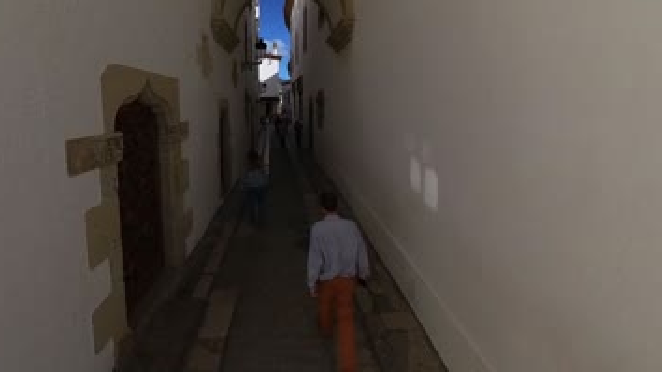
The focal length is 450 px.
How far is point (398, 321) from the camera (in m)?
4.297
